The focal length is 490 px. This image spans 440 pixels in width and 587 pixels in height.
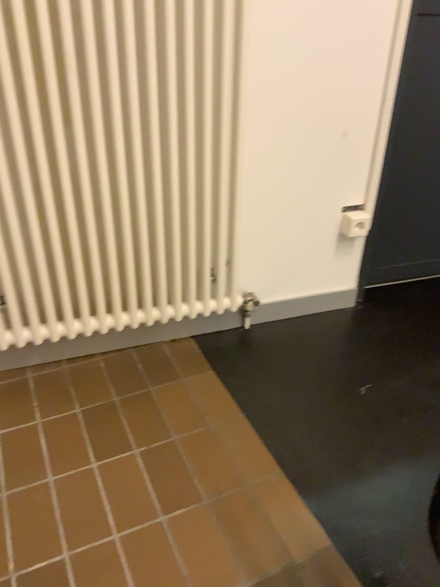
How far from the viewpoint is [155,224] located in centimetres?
140

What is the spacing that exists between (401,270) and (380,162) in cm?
59

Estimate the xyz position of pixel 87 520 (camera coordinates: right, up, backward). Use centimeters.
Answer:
(-29, -50, -107)

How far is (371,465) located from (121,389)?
72cm

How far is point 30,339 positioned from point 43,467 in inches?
15.2

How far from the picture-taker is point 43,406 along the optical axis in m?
1.37

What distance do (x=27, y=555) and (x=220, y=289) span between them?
0.86 meters

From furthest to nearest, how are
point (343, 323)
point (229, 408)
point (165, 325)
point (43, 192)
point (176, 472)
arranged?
1. point (343, 323)
2. point (165, 325)
3. point (229, 408)
4. point (43, 192)
5. point (176, 472)

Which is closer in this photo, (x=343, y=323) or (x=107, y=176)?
(x=107, y=176)

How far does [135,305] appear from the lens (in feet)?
4.90

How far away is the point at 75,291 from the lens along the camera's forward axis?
141 cm

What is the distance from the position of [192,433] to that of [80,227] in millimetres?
631

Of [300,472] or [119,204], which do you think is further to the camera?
[119,204]

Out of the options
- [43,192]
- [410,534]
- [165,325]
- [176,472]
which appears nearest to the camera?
[410,534]

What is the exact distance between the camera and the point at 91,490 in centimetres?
113

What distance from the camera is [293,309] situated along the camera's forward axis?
70.1 inches

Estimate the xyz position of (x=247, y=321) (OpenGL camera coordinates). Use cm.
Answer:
(9, -10, -171)

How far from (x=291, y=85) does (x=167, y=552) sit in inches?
48.0

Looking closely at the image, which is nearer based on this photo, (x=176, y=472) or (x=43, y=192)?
(x=176, y=472)

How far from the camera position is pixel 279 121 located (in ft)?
4.67

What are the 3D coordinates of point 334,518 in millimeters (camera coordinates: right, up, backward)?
(252, -502, -1087)

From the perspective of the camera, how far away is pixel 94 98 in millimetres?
1158

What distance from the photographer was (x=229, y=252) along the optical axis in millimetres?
1509
